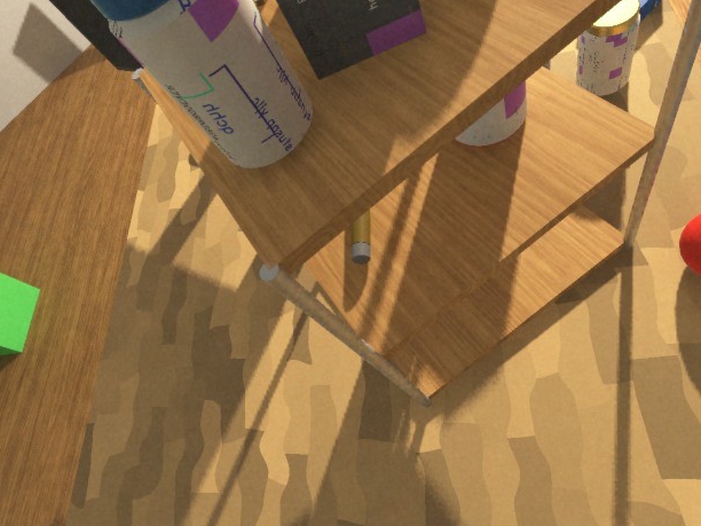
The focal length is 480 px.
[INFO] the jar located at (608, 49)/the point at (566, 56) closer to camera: jar located at (608, 49)
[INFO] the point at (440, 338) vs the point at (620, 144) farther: point at (440, 338)
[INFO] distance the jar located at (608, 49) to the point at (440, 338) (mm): 407
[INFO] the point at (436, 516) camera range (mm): 531
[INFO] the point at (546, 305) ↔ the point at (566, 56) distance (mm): 392
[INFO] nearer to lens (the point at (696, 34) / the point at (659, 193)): point at (696, 34)
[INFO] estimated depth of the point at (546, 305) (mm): 579
